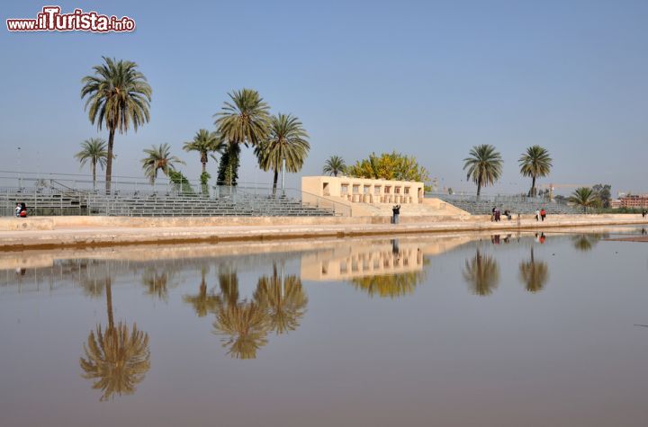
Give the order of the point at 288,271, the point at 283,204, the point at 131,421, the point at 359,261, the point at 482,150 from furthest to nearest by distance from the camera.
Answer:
the point at 482,150 → the point at 283,204 → the point at 359,261 → the point at 288,271 → the point at 131,421

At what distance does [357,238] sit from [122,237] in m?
12.7

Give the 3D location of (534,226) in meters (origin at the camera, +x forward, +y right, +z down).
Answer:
(49.09, 17.41, 1.12)

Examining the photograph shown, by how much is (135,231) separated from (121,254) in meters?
6.51

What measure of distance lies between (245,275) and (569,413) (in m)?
10.5

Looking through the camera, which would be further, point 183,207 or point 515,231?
point 515,231

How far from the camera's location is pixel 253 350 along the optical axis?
287 inches

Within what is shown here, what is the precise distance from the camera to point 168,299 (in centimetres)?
1117

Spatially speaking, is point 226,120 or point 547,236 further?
point 226,120

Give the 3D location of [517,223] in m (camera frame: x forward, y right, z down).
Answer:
(47.94, 15.61, 0.80)

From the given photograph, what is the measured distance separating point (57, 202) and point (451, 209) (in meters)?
39.0

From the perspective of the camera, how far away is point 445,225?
42188mm

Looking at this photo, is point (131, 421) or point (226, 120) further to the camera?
point (226, 120)

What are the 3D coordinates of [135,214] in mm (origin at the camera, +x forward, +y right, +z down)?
(34469, -10965, 52)

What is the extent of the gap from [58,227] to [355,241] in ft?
48.3

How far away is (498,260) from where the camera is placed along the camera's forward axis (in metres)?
20.2

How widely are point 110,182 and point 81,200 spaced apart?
2039 millimetres

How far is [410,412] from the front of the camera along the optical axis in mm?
5270

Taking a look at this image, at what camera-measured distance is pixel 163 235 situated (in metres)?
25.8

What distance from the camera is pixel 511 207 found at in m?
69.1

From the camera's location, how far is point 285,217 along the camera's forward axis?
37781 millimetres

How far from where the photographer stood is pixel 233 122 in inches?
1911

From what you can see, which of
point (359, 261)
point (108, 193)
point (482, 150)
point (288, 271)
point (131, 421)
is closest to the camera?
point (131, 421)
